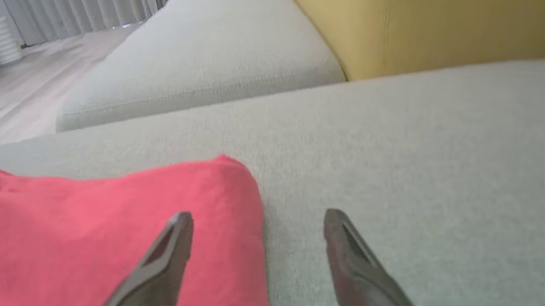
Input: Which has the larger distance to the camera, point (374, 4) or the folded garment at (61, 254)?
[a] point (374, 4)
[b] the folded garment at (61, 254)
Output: [a] point (374, 4)
